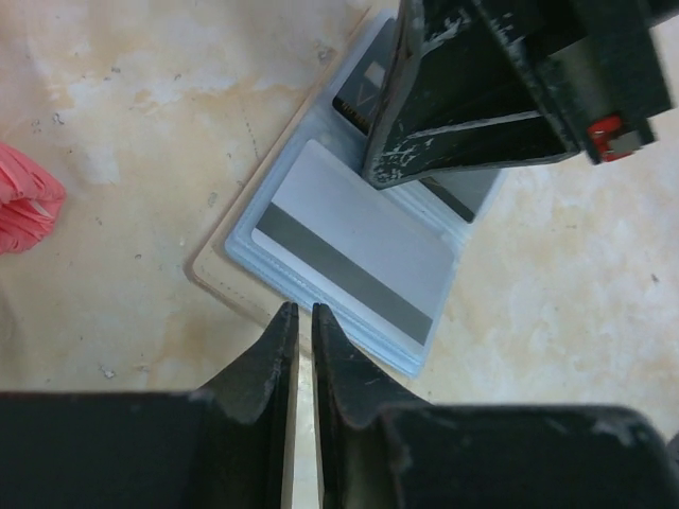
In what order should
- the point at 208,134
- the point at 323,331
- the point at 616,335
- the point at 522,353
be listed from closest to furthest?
1. the point at 323,331
2. the point at 208,134
3. the point at 522,353
4. the point at 616,335

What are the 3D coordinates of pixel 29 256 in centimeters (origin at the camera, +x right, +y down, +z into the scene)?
(-10.1, 0.1, 14.0)

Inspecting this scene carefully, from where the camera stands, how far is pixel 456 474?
0.03 meters

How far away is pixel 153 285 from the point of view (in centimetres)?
15.8

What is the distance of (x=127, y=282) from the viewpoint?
0.504 feet

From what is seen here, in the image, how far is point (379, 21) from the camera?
0.21m

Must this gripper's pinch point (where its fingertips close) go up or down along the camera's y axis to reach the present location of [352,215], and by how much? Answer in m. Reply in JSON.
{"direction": "up", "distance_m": 0.035}

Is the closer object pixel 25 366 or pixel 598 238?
pixel 25 366

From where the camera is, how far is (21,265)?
13.9 centimetres

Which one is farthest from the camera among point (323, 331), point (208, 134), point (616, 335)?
point (616, 335)

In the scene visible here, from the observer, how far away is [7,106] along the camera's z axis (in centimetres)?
14.3

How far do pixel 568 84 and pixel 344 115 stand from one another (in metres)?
0.10

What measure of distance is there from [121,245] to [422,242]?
0.12 m

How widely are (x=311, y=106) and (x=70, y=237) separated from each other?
4.30 inches

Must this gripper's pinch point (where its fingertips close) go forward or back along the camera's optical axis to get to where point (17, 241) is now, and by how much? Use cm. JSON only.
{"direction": "back", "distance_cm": 2.5}

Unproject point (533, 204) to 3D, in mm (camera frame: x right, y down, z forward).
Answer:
(104, -27, 256)

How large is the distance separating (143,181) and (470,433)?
156 millimetres

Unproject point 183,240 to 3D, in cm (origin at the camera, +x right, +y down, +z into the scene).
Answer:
(-5.8, -0.5, 16.5)

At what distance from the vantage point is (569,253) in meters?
0.26

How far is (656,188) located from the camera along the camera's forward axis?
0.31 meters

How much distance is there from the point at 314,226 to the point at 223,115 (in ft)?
0.19

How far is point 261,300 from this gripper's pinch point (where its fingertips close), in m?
0.03

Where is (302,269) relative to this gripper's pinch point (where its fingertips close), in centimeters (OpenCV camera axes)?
(-0.3, -1.3, 2.7)

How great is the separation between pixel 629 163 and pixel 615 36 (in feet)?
0.78

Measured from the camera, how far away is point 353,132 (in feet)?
0.66

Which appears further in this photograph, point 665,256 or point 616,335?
point 665,256

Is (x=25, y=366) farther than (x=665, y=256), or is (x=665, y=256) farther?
(x=665, y=256)
